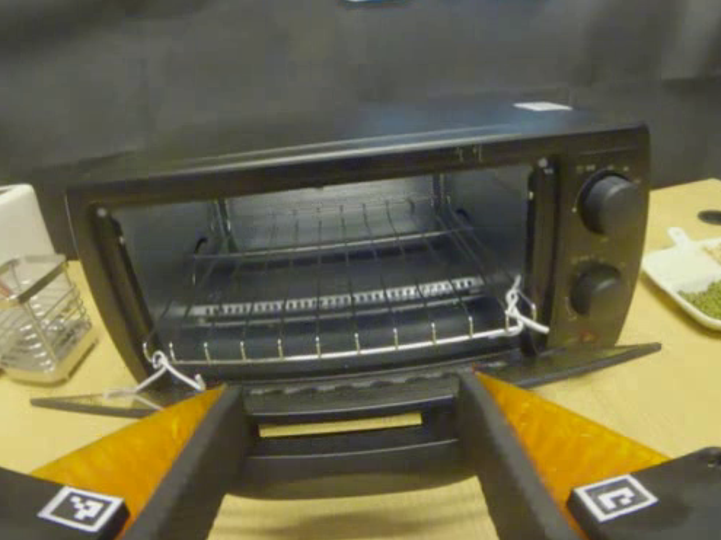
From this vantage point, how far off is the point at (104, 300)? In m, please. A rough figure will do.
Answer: Looks like 0.28 m.
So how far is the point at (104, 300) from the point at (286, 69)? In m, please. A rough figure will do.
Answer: Around 0.46 m.
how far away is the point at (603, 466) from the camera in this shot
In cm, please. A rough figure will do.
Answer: 9 cm.
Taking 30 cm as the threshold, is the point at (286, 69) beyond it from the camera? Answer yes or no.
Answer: Yes.
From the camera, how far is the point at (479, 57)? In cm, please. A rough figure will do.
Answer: Roughly 59 cm.
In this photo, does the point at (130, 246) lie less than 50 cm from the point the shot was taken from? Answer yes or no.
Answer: Yes.
